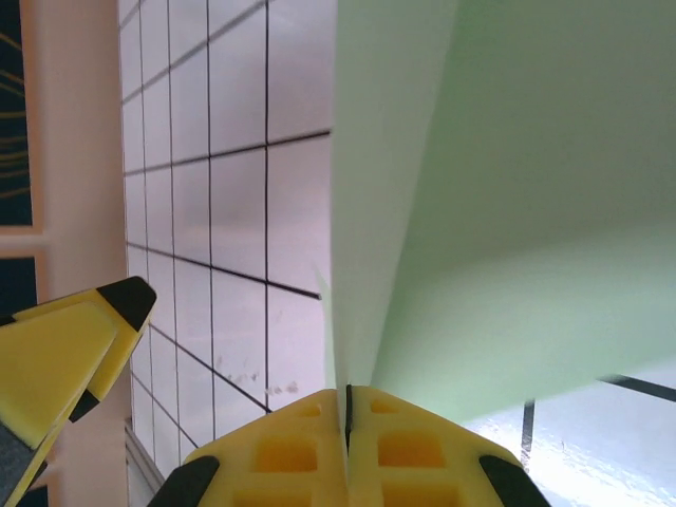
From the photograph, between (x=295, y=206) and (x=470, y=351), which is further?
(x=295, y=206)

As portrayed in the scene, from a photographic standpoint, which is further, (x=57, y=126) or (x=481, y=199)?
(x=57, y=126)

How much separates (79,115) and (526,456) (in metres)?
0.687

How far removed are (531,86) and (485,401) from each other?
128mm

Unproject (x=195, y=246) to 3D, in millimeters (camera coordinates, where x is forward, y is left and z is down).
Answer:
(414, 141, -11)

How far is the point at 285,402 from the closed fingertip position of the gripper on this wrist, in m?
0.224

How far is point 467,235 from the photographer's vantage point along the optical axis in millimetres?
178

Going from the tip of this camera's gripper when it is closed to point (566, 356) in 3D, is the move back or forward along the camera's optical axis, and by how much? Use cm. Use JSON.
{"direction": "forward", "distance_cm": 5.8}

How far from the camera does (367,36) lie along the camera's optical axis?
217 millimetres

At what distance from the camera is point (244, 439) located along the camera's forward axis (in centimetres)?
6.9

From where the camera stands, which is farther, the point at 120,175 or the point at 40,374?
the point at 120,175

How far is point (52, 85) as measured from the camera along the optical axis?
57.8cm

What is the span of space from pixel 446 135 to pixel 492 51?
0.037 m

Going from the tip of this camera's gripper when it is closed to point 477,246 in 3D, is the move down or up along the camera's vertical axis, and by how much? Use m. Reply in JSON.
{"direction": "up", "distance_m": 0.039}

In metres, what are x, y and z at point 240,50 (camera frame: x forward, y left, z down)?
(0.322, 0.076, -0.162)

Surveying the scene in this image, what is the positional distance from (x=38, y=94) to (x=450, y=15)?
24.36 inches

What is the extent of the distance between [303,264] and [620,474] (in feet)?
0.629

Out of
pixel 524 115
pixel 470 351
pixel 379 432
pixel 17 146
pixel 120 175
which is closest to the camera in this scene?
pixel 379 432

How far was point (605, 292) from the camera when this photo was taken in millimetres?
140

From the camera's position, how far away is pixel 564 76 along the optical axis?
0.145 meters

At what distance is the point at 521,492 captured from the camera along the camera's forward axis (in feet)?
0.178

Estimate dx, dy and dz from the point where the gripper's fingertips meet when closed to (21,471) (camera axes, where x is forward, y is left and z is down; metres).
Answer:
(0.023, 0.091, 0.026)

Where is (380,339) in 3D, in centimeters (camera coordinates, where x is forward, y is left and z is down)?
(22.2, -2.3, 4.3)

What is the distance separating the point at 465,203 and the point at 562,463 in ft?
0.352

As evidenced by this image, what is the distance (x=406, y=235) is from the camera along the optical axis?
0.204 m

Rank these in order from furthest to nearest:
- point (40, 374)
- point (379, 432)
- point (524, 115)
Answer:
point (524, 115) → point (40, 374) → point (379, 432)

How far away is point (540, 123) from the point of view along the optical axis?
15.2 cm
